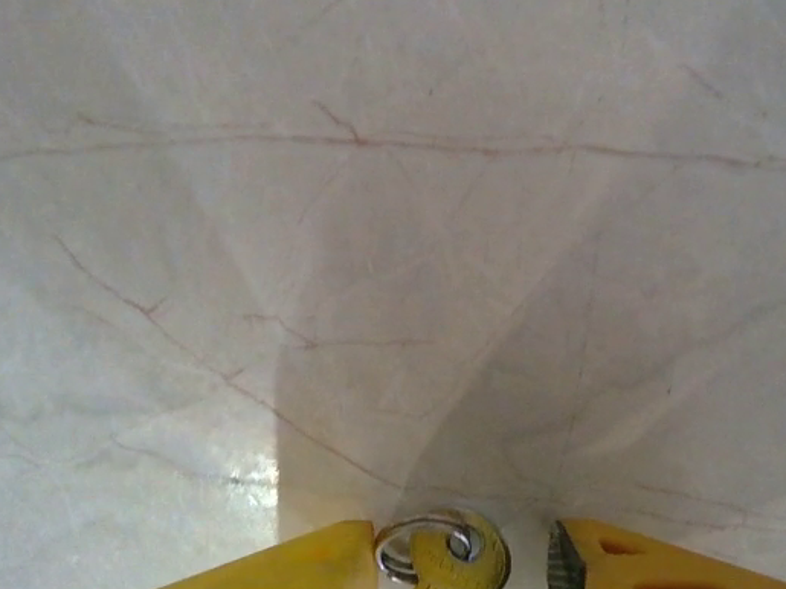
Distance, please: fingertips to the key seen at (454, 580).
0.005 metres
